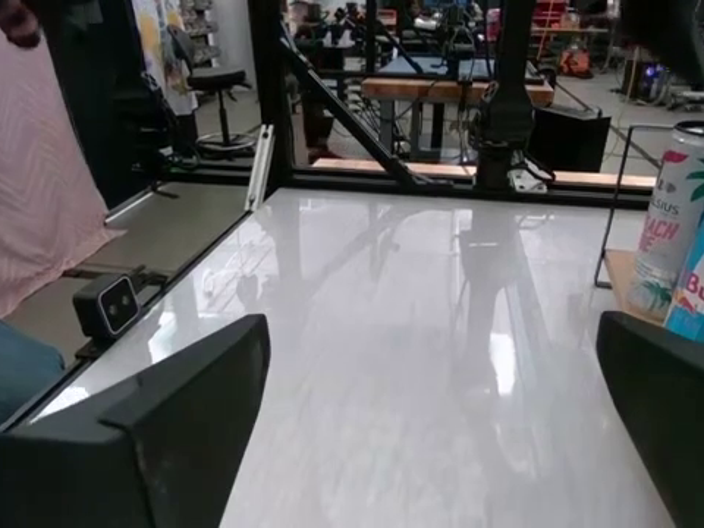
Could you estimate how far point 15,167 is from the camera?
2.211 meters

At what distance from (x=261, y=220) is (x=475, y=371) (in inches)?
16.66

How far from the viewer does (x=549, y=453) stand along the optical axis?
0.324 m

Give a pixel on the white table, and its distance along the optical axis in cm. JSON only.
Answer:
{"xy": [405, 338], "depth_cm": 45.0}

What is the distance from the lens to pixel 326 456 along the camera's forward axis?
332mm

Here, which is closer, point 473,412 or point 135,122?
point 473,412

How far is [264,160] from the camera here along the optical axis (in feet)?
2.599

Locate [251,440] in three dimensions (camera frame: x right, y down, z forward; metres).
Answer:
(-0.071, 0.127, 0.347)

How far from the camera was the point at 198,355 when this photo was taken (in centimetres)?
8.8

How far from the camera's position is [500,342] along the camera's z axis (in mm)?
437

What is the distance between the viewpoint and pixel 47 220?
238.1cm

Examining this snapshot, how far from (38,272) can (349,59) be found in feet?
5.927

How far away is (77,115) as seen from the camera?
2729mm

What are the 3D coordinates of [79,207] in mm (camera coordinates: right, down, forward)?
(-1418, -295, 2601)

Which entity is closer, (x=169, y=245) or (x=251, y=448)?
(x=251, y=448)

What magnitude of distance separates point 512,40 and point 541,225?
10.34 inches

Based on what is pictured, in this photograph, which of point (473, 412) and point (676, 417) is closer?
point (676, 417)

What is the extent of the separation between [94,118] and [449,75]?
2.059 m
